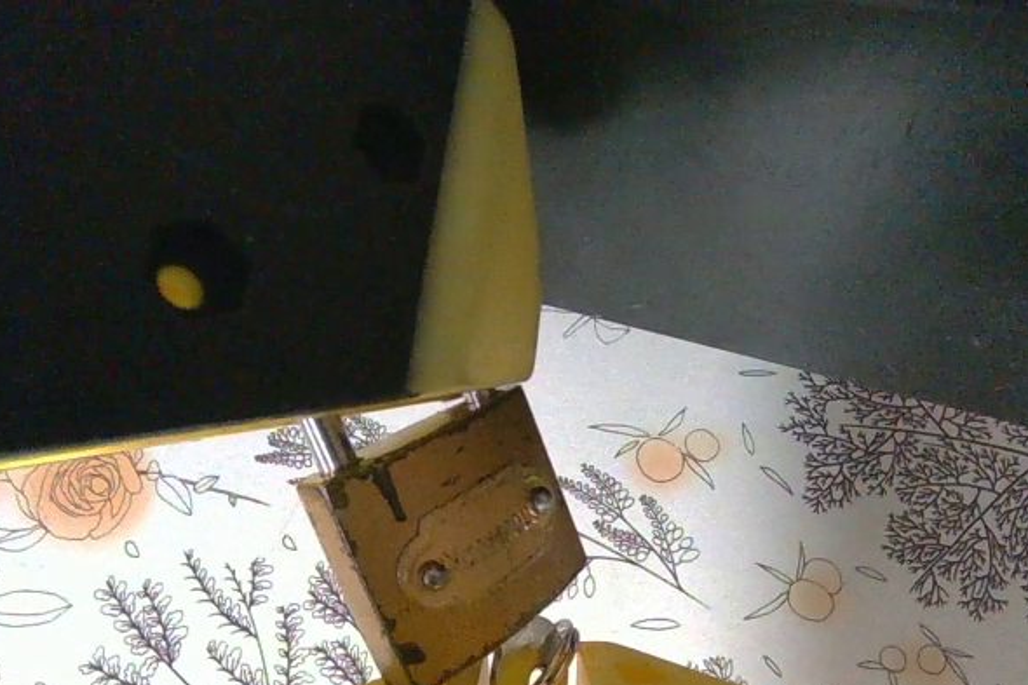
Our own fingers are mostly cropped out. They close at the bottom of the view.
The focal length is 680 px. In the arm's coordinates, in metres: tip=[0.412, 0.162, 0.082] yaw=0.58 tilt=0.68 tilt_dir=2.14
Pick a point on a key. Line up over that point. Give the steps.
Key: at (528, 677)
Where the gripper would land: (534, 677)
Error right in the picture ≈ -0.001 m
Error up in the picture ≈ 0.001 m
Picture right, in the arm's axes = (cos(yaw), sin(yaw)) = (cos(0.58), sin(0.58)) = (0.836, 0.548)
Picture up, in the arm's axes = (-sin(yaw), cos(yaw)) = (-0.548, 0.836)
Move = error right · picture right + error up · picture up = -0.001 · (0.836, 0.548) + 0.001 · (-0.548, 0.836) = (-0.001, 0.000) m
New position = tip + move = (0.412, 0.162) + (-0.001, 0.000) = (0.411, 0.162) m
Length of the move = √((-0.001)² + 0.000²) = 0.001 m
Already lined up (within 0.02 m)? 0.001 < 0.02, so yes
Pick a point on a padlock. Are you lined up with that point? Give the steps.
Padlock: at (452, 555)
Where the gripper would land: (534, 677)
Error right in the picture ≈ -0.010 m
Error up in the picture ≈ 0.016 m
Picture right, in the arm's axes = (cos(yaw), sin(yaw)) = (cos(0.58), sin(0.58)) = (0.836, 0.548)
Picture up, in the arm's axes = (-sin(yaw), cos(yaw)) = (-0.548, 0.836)
Move = error right · picture right + error up · picture up = -0.010 · (0.836, 0.548) + 0.016 · (-0.548, 0.836) = (-0.017, 0.008) m
New position = tip + move = (0.412, 0.162) + (-0.017, 0.008) = (0.395, 0.170) m
Length of the move = √((-0.017)² + 0.008²) = 0.019 m
Lined up (within 0.02 m)? 0.019 < 0.02, so yes
